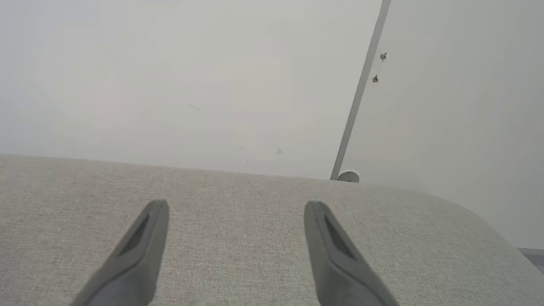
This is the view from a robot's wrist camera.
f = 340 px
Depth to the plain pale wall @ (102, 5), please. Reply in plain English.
The plain pale wall @ (102, 5) appears at a camera distance of 441 mm.
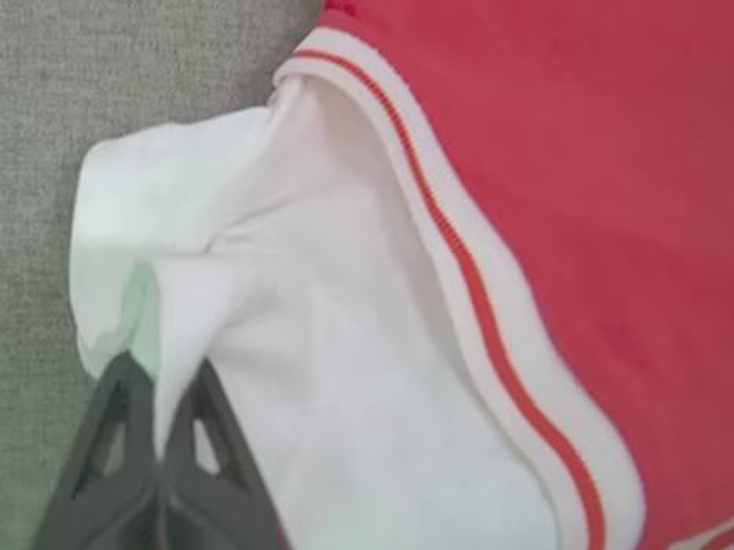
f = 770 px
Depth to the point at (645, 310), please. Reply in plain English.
The point at (645, 310) appears at a camera distance of 179 mm.
